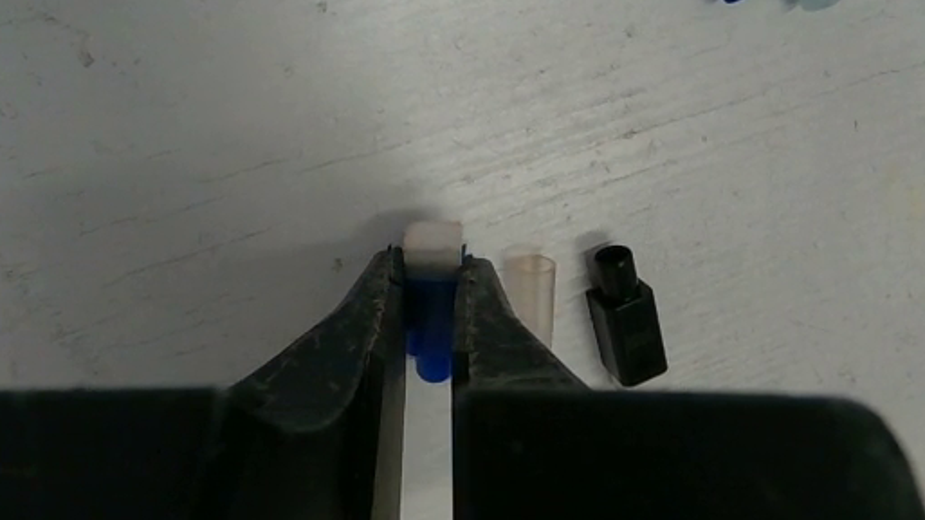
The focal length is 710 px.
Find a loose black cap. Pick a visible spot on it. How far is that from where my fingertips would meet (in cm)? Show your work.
Where the fingertips would meet: at (438, 274), depth ~ 14.9 cm
Loose black cap: at (624, 315), depth ~ 16.4 cm
Forward = object depth - fingertip depth = 16.4 - 14.9 = 1.5 cm
Right of the fingertips ~ 4.3 cm
Down from the fingertips ~ 1.1 cm
Total distance = sqrt(forward**2 + right**2 + down**2) = sqrt(1.5**2 + 4.3**2 + 1.1**2) = 4.7 cm
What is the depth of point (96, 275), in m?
0.140
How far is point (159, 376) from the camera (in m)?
0.149
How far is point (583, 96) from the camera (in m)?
0.158
